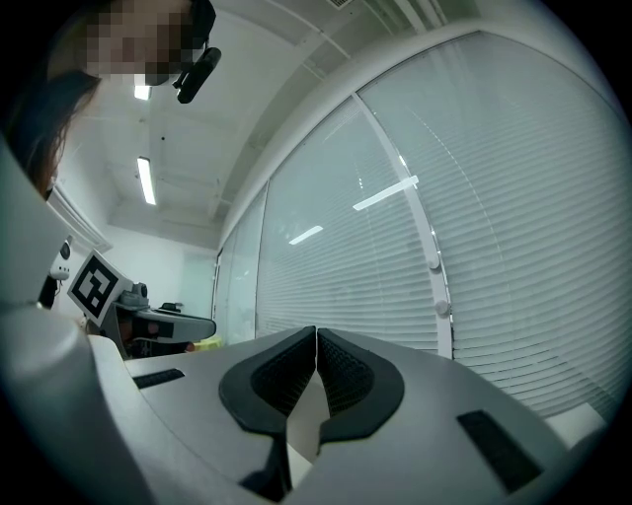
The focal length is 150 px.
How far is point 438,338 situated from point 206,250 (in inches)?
181.08

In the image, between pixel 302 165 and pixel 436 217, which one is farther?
pixel 302 165

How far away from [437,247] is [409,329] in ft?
0.760

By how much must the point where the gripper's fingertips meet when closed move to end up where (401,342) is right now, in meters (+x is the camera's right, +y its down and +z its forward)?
(0.237, 0.196, 0.231)

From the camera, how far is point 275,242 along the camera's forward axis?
0.992 metres

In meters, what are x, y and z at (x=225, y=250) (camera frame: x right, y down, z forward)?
(-1.813, -0.026, 2.695)

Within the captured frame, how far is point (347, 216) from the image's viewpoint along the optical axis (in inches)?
22.95

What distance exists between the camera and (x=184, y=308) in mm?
2707

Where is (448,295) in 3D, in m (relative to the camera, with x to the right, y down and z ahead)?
(0.317, 0.106, 0.283)

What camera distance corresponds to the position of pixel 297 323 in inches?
25.62

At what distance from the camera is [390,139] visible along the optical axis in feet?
1.619

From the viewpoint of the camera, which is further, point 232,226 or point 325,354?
point 232,226

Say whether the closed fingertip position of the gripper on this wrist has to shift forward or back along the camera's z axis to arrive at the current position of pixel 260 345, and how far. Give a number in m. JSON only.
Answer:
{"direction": "back", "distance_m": 0.031}

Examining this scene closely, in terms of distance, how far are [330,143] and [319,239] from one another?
24.62 inches

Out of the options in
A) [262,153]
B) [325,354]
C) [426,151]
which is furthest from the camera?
[262,153]

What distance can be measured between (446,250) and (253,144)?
115.75 inches

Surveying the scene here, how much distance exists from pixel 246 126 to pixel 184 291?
3.724 m

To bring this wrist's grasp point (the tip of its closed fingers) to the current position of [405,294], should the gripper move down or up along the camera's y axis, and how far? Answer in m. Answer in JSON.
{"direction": "down", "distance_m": 0.065}

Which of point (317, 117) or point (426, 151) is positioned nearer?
point (426, 151)

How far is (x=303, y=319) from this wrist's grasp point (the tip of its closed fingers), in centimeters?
58.2

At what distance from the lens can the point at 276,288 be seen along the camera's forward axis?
852 mm

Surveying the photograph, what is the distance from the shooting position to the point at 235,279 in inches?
62.96

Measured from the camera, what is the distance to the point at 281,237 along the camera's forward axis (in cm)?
93.7

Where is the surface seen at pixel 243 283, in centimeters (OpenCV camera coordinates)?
(-70.4, 30.9, 132.7)

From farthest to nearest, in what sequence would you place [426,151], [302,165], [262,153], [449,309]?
[262,153]
[302,165]
[426,151]
[449,309]

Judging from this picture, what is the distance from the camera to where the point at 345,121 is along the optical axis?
2.438 feet

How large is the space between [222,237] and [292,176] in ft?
10.311
